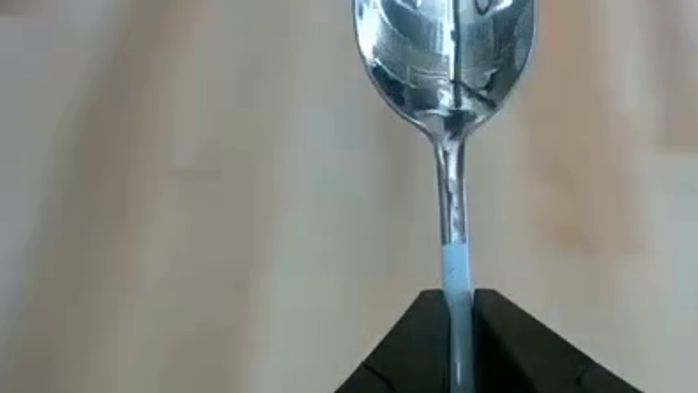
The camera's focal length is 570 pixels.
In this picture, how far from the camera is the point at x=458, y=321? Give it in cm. 9.5cm
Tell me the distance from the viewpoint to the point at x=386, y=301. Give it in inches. 7.3in
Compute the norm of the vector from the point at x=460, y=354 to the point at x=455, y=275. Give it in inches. 0.5in
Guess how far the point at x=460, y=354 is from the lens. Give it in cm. 9.2cm
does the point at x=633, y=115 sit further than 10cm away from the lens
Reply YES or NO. YES
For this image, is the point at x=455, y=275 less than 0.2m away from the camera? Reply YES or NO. YES
